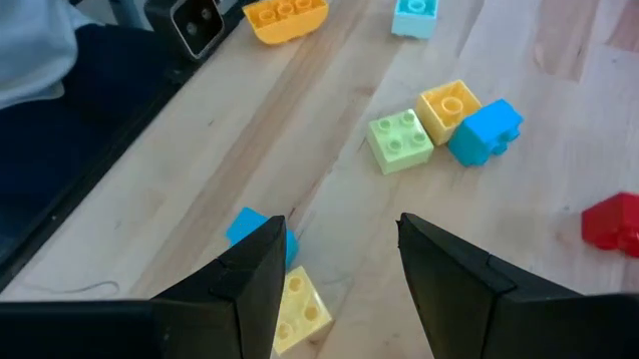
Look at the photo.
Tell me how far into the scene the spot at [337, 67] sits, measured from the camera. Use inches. ~10.3 in
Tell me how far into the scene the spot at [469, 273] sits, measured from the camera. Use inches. ~2.6 in
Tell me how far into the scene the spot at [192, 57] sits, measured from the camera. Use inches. ~10.0 in
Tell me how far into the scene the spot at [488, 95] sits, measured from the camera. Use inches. ~9.5 in
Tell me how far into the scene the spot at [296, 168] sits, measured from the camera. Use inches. ~8.8 in
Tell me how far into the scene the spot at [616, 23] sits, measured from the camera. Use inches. ~10.5 in
